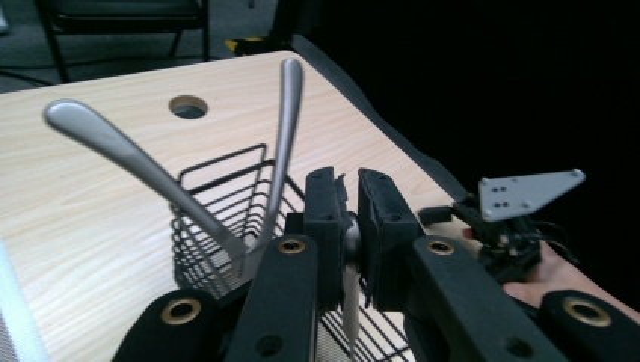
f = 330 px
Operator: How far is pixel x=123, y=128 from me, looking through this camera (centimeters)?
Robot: around 37.7 cm
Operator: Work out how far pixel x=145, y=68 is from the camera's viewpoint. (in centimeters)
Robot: around 135.4 cm
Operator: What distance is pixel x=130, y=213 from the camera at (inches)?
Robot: around 12.5 in
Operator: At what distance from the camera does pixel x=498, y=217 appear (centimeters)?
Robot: around 29.1 cm
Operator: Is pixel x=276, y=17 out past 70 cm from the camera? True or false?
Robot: true
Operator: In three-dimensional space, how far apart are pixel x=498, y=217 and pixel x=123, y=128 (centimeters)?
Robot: around 40.8 cm
